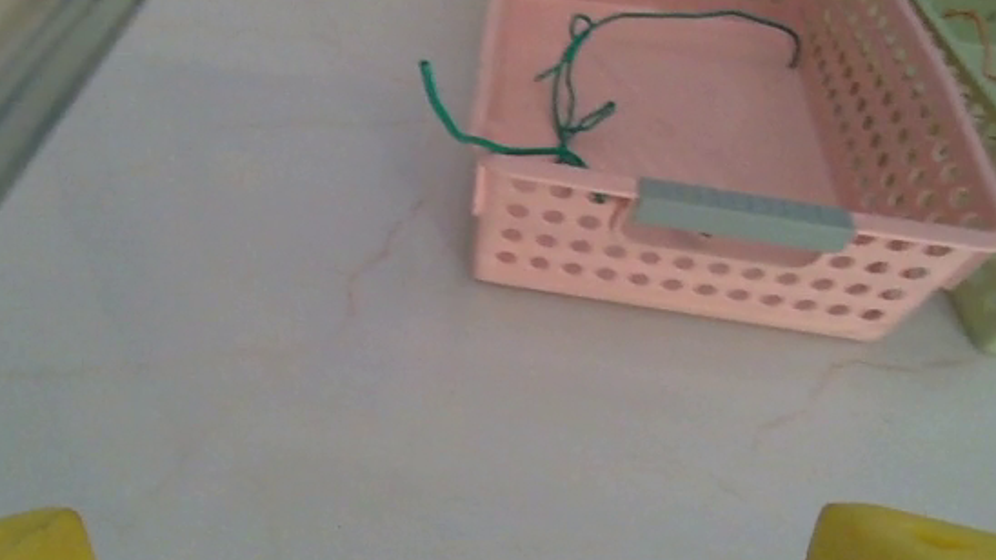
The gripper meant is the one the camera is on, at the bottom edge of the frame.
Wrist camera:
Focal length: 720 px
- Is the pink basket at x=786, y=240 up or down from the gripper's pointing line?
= Down.
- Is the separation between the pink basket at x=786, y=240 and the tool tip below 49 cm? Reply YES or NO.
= YES.
